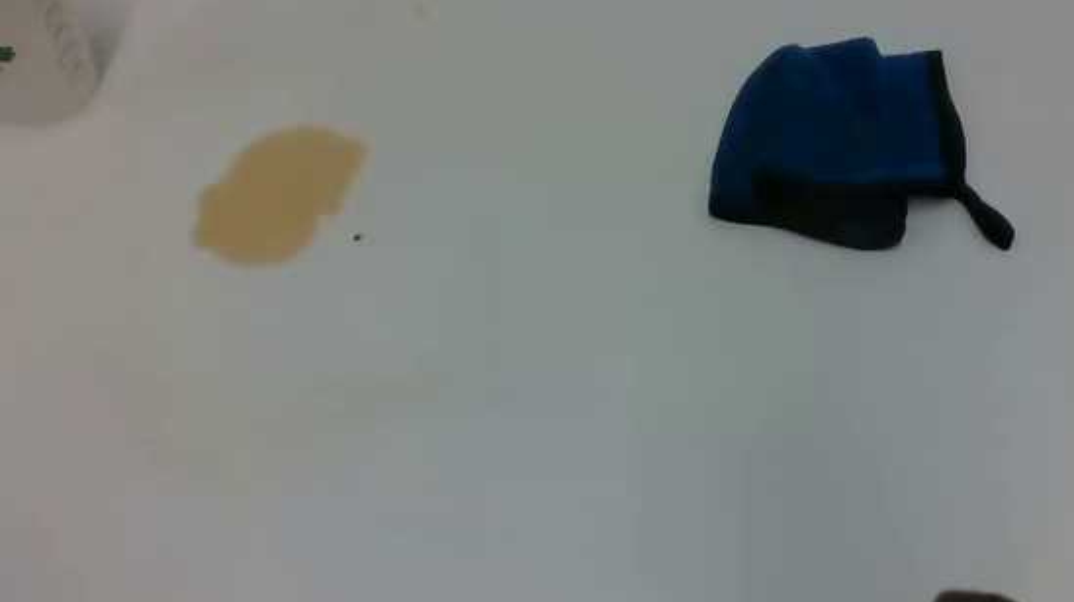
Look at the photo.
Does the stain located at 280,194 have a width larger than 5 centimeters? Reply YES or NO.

YES

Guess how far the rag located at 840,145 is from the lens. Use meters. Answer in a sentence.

The camera sees the rag located at 840,145 at a depth of 0.609 meters.

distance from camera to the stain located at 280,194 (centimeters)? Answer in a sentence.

The stain located at 280,194 is at a depth of 62.3 centimeters.

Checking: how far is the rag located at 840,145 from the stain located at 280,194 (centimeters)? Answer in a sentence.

As the crow flies, the rag located at 840,145 to the stain located at 280,194 is 29.1 centimeters.

